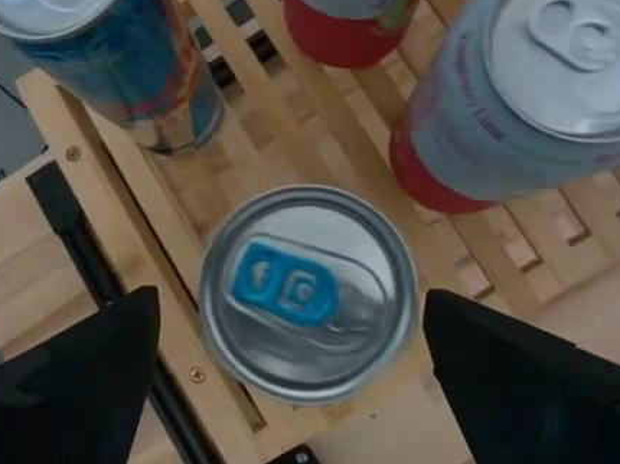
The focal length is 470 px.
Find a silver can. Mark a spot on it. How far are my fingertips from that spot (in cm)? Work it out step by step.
Where the fingertips would meet: pixel (304, 315), depth ≈ 11.0 cm
Silver can: pixel (307, 288), depth ≈ 11.2 cm
Forward = object depth − fingertip depth = 11.2 − 11.0 = 0.2 cm
Right of the fingertips ≈ 0.1 cm
Down from the fingertips ≈ -0.6 cm
Straight-line distance = √(forward² + right² + down²) = √(0.2² + 0.1² + (-0.6)²) = 0.6 cm
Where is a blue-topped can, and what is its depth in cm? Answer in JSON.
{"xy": [93, 20], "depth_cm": 12.3}
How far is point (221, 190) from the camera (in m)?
0.253
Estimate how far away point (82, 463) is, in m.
0.068
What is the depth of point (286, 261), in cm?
11.2
